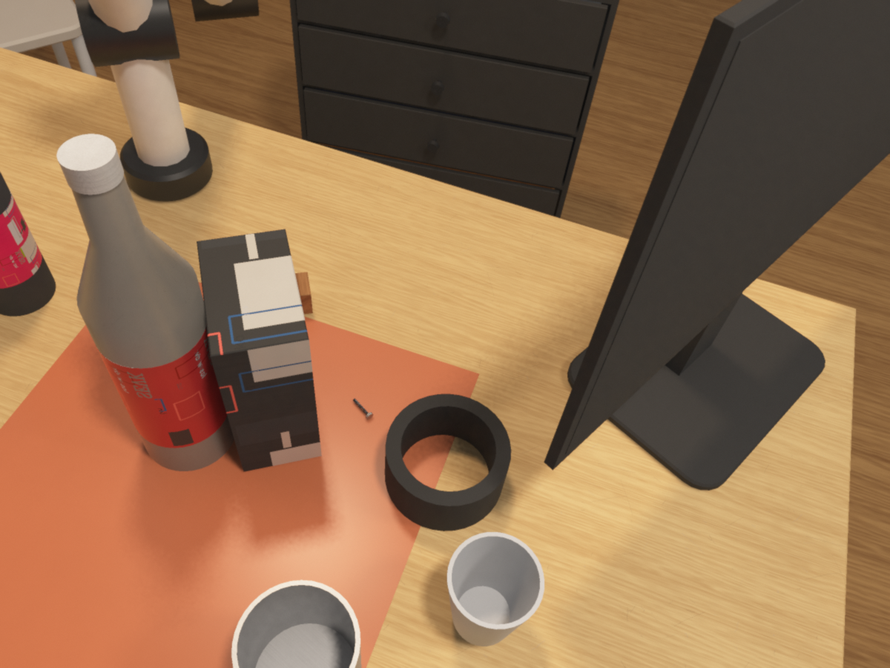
What is the depth value of the cup at pixel (x=493, y=587)? (Unit: inches) 23.1 in
Depth reading at the box at pixel (x=260, y=347)? (Unit: inches) 20.1 in
how far apart the cup at pixel (x=493, y=587) and the monitor at pixel (x=722, y=224)
(Unit: inches) 12.9 in
How far is the box at pixel (x=260, y=347) away from the spot at (x=668, y=391)? (Unit: inches) 15.1 in
Give the depth of the spot at (x=713, y=589) relative to the camera. (Unit: inches) 23.9 in
distance camera the monitor at pixel (x=722, y=224)
(Unit: inches) 16.2 in
whats closer to the camera the spot at (x=668, y=391) or the spot at (x=400, y=120) The spot at (x=668, y=391)
